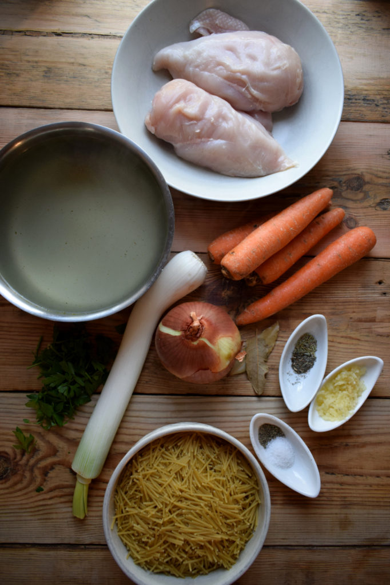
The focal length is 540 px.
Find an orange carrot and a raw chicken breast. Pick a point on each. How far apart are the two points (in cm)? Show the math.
Orange carrot: pixel (311, 275), depth ≈ 57.4 cm
Raw chicken breast: pixel (213, 132), depth ≈ 54.1 cm
Offset in the image plane ≈ 17.8 cm
Depth offset = 57.4 - 54.1 = 3.3 cm
Total distance = √(offset in the image plane² + depth offset²) = √(17.8² + 3.3²) = 18.1 cm
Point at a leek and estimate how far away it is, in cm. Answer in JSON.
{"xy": [130, 369], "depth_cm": 55.3}
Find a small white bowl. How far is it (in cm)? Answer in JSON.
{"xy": [309, 379], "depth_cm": 57.2}
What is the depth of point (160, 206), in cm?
51.6
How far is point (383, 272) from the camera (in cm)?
59.3
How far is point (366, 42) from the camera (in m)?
0.595
